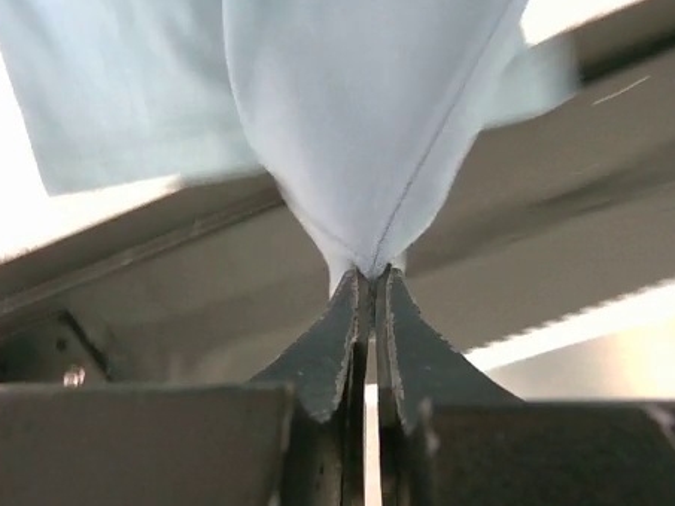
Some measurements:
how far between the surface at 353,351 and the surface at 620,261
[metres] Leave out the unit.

0.253

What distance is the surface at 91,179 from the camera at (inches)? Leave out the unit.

12.2

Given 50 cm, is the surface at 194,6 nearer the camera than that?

Yes.

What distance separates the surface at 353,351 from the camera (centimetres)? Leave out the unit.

9.3

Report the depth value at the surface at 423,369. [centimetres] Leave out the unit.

8.5

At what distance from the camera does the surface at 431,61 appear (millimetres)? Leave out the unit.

252

